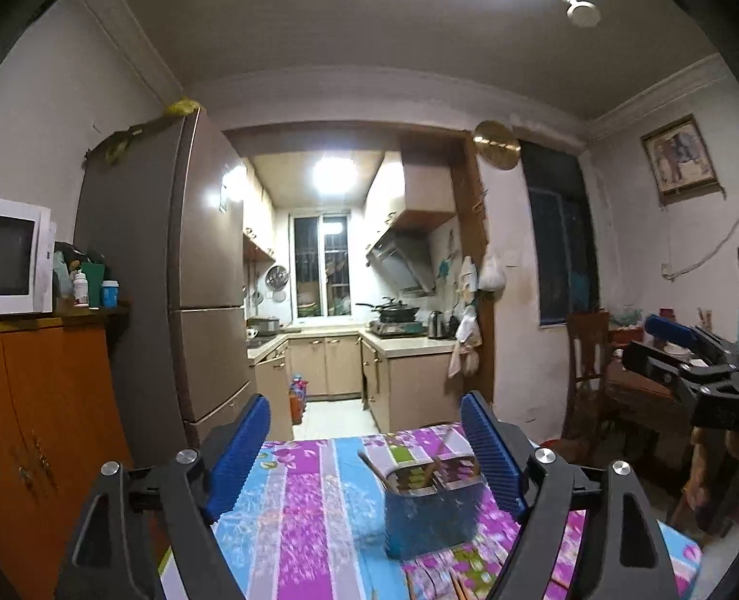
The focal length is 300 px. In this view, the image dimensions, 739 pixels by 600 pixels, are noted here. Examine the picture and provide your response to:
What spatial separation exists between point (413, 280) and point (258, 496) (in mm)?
2292

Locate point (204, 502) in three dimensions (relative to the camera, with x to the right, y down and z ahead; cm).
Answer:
(-4.6, 5.6, 5.9)

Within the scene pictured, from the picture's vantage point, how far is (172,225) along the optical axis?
733 millimetres

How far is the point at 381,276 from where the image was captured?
359.2 centimetres

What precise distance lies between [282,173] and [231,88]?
1.19 m

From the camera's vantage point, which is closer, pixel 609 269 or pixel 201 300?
pixel 201 300

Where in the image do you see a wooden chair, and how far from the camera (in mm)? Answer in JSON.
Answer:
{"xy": [587, 366], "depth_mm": 1615}

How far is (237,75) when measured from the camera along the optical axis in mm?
1355

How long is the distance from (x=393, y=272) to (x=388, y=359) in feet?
4.37

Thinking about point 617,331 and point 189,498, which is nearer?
point 189,498

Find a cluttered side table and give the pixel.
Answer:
(644,386)

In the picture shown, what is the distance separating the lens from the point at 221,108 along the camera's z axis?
1360 millimetres

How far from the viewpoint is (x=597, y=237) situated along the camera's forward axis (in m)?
1.85

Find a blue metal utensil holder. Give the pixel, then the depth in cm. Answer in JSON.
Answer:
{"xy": [430, 519], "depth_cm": 29.9}

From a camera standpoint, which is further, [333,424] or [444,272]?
[333,424]

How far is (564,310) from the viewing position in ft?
5.79

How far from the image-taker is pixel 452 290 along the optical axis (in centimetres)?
205.9

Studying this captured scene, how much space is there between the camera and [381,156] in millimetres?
2357

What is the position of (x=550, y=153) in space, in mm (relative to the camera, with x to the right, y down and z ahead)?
(1425, -1167, 1814)

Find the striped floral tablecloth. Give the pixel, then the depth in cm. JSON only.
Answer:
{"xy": [313, 525], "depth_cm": 38.2}

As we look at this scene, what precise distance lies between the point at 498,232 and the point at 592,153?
4.877 feet
